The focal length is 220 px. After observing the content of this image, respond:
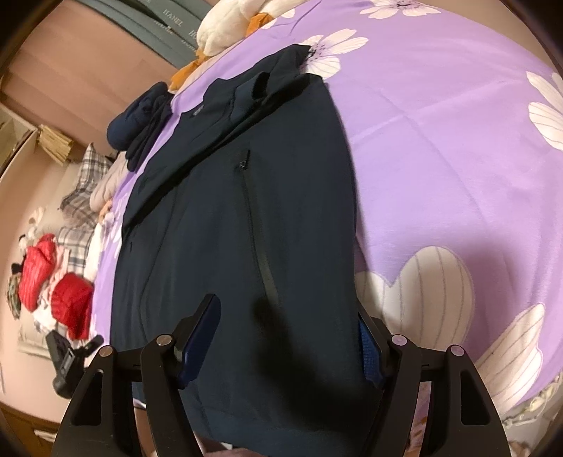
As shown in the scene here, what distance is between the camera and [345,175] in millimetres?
128

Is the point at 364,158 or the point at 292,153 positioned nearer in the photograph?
the point at 364,158

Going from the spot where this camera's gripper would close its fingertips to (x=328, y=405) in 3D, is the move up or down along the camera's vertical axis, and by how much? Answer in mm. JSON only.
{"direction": "down", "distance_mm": 44}

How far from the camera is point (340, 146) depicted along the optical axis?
0.14 meters

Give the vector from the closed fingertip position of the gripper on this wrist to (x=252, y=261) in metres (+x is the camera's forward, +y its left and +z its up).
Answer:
(0.014, 0.020, 0.023)

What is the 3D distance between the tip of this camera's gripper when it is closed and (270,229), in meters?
0.05

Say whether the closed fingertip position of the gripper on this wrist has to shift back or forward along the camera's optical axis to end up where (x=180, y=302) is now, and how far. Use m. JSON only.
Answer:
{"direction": "forward", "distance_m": 0.042}

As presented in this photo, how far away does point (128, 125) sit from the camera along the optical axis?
52.1 centimetres

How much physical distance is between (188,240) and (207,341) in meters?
0.13

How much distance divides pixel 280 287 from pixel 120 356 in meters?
0.09

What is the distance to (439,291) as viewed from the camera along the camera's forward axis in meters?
0.08

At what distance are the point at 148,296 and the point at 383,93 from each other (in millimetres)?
311

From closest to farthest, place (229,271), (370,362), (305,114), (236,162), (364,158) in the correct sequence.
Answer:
(370,362)
(364,158)
(229,271)
(305,114)
(236,162)

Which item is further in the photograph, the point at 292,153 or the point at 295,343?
the point at 292,153

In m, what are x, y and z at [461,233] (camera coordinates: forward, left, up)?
(0.079, -0.088, 0.004)

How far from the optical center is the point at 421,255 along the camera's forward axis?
8.9 cm

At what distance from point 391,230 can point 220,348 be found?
0.423ft

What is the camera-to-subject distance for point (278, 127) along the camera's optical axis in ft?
0.64

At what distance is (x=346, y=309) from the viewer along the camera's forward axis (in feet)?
0.32

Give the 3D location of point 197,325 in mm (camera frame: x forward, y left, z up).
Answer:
(85, 36, -37)

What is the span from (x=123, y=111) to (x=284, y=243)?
5.195 feet

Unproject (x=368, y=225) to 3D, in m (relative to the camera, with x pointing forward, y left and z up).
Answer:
(0.112, -0.049, 0.009)

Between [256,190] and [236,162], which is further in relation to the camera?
[236,162]

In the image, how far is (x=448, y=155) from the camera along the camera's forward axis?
9.2 centimetres

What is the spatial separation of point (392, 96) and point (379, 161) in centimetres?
7.3

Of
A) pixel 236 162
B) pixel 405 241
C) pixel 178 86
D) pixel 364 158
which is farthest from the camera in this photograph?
pixel 178 86

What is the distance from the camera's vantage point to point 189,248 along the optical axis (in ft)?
0.62
